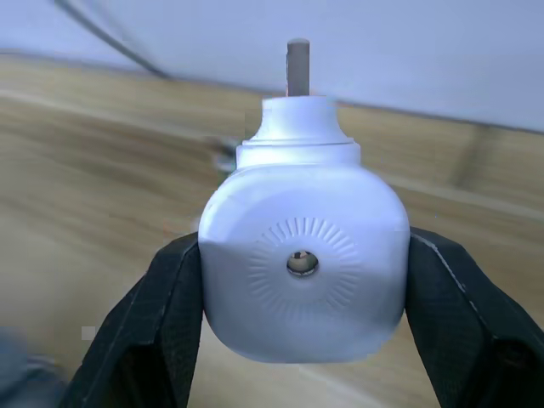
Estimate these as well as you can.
range to the heater located at (303, 263) (centimeters)	9
the spot at (115, 140) to the spot at (339, 307) straight line (centimeters)	32
the spot at (272, 240) camera depth (centimeters)	8
Distance (the spot at (239, 88), the heater located at (303, 263)) (centimeters)	25
which farther the spot at (161, 108) or the spot at (364, 231)	spot at (161, 108)
the spot at (364, 231) distance from the spot at (272, 240) (centimeters)	2
the spot at (115, 140) depth value (centimeters)	34
